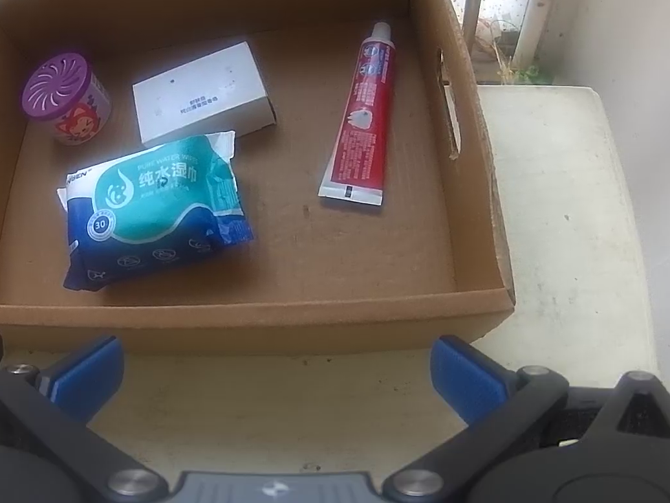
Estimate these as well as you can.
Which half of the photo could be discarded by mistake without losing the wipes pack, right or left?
Right

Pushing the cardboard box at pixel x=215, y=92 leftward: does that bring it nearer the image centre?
No

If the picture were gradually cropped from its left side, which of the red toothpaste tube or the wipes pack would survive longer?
The red toothpaste tube

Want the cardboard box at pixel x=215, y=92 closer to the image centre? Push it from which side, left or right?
Left

